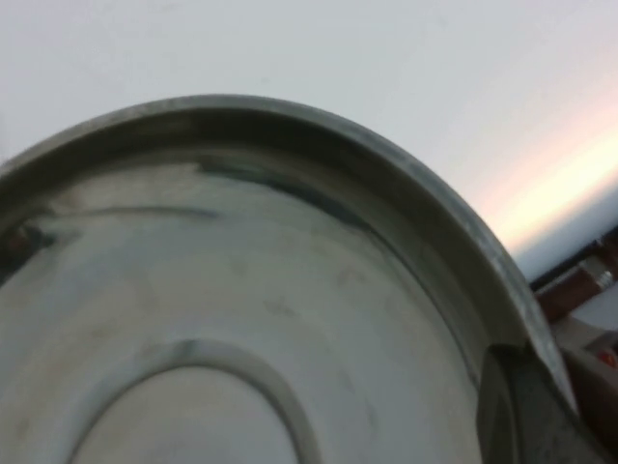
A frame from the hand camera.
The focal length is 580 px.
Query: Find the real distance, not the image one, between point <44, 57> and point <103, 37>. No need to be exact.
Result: 0.03m.
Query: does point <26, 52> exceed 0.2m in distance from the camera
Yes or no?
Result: Yes.
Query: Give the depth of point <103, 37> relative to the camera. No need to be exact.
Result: 0.31m.
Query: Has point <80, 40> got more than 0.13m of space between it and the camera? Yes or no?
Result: Yes.
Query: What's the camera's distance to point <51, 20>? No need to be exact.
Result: 0.30m.
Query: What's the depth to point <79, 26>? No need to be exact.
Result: 0.30m.
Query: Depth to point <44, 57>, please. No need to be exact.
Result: 0.30m.
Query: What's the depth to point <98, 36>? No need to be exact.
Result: 0.30m.
